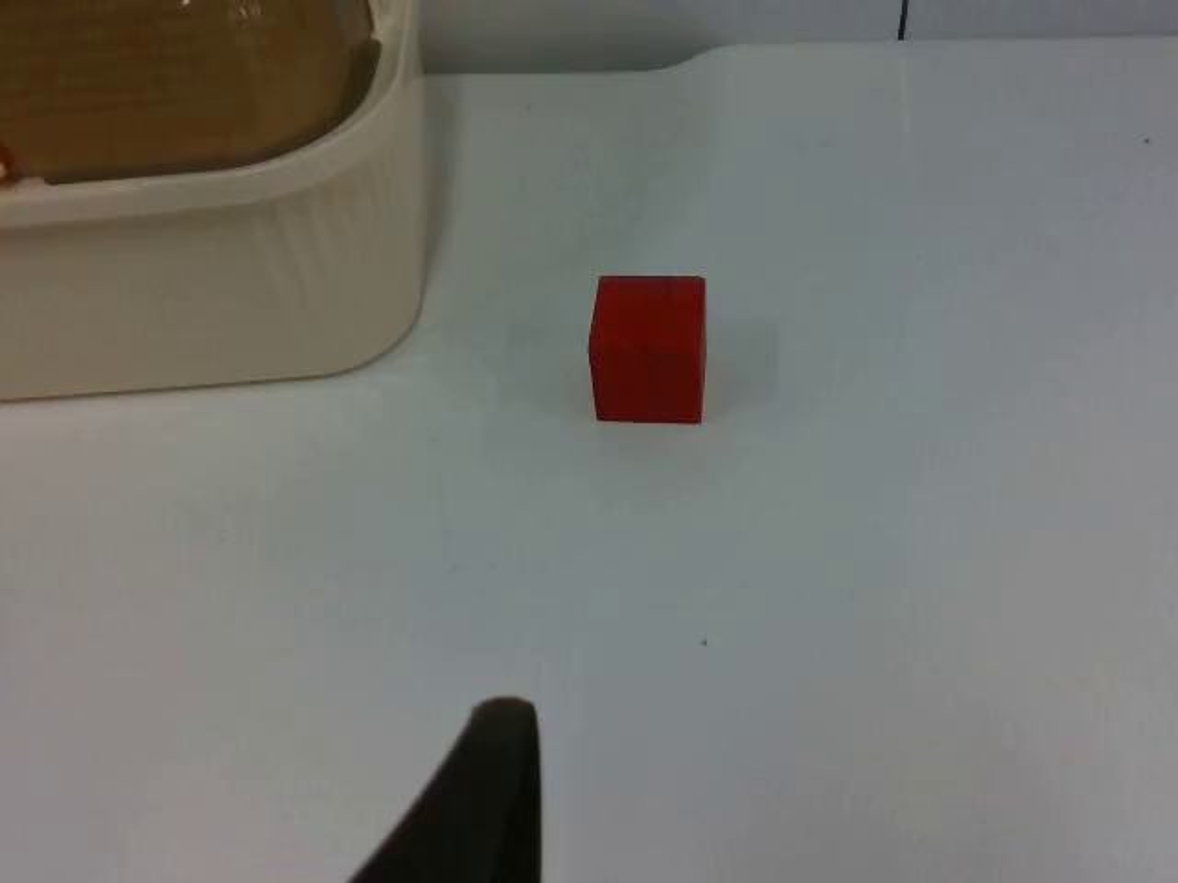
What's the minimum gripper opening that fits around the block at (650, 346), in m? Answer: Looks like 0.049 m.
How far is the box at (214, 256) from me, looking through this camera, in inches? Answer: About 19.0 in from the camera.
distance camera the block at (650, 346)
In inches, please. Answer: Roughly 18.7 in.
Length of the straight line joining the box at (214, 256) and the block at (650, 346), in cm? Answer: Roughly 19.1 cm.
